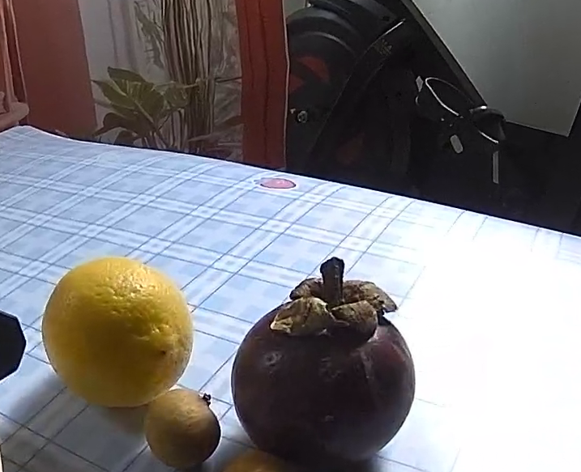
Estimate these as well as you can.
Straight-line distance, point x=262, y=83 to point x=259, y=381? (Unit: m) Close to 1.005 m.
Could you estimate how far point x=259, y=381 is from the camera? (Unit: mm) Close to 178 mm.
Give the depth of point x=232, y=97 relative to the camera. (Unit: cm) About 109.9 cm.
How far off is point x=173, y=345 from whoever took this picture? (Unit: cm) That's 20.2 cm.
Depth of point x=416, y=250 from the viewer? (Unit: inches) Close to 13.0 in.
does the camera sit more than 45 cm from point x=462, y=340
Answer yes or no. No
